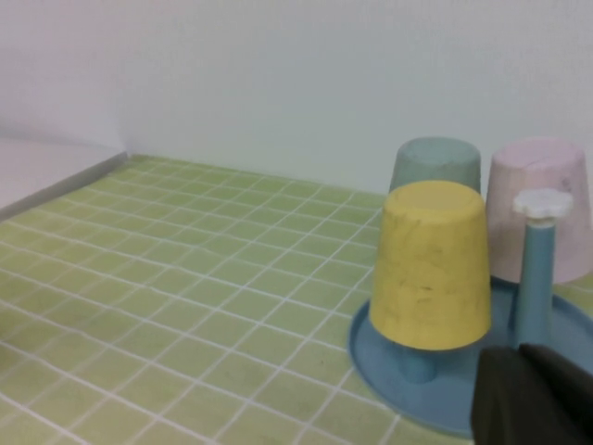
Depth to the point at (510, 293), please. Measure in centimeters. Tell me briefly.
Around 46.4 centimetres.
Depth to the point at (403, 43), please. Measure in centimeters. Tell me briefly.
Around 60.8 centimetres.
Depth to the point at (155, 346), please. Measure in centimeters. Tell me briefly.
Around 47.0 centimetres.
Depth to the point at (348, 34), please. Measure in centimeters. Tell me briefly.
Around 63.9 centimetres.
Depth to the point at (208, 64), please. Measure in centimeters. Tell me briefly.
Around 77.9 centimetres.
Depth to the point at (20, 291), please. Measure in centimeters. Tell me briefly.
Around 58.0 centimetres.
